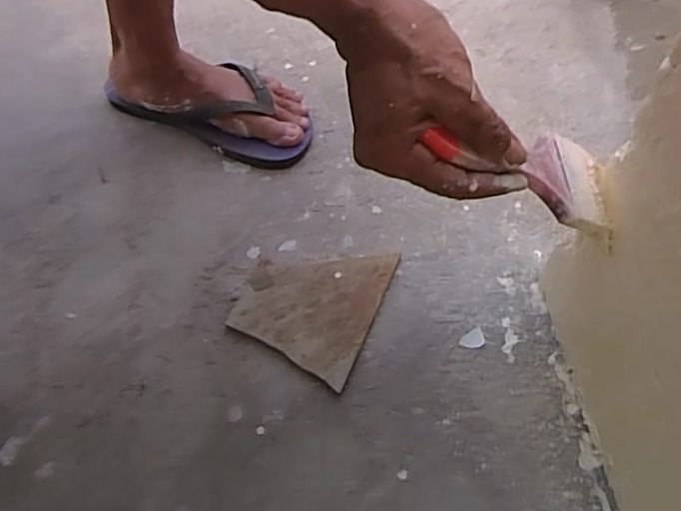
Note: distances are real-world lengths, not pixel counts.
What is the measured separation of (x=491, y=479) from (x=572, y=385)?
0.11 m

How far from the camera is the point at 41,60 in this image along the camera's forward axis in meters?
0.78

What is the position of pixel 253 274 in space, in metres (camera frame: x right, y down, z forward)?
(-0.086, 0.019, 0.582)

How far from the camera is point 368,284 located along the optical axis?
56.3 cm

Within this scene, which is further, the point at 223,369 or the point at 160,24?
the point at 160,24

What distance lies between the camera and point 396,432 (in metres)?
0.50

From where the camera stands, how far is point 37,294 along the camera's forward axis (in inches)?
22.84

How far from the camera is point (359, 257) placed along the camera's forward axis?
588 mm

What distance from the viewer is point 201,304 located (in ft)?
1.89

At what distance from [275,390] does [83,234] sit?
27.9 centimetres

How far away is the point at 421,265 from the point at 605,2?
22.29 inches

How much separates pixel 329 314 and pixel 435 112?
279 millimetres

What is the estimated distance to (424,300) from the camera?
56.4 centimetres

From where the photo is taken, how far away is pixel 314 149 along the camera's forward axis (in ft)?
2.21

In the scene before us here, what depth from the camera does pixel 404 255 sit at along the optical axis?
58.7 cm

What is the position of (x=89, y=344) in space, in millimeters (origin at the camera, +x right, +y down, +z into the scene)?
(-236, 84, 553)

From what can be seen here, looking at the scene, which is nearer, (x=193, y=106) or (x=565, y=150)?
(x=565, y=150)

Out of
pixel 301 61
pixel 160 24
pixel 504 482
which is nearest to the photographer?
pixel 504 482

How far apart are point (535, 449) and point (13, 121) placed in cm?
69.4

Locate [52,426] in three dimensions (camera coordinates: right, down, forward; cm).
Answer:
(-25.2, 15.0, 51.4)

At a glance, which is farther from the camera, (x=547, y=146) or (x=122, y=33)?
(x=122, y=33)

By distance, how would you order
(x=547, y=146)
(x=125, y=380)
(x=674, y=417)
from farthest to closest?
(x=125, y=380) → (x=547, y=146) → (x=674, y=417)

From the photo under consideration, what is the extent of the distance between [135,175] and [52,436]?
0.29 meters
